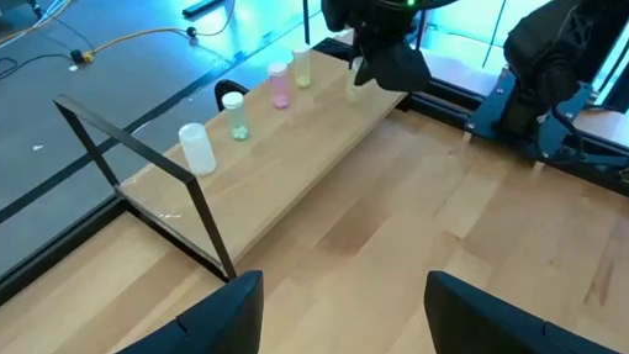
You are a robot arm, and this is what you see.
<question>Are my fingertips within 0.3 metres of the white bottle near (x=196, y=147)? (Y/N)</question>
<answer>N.</answer>
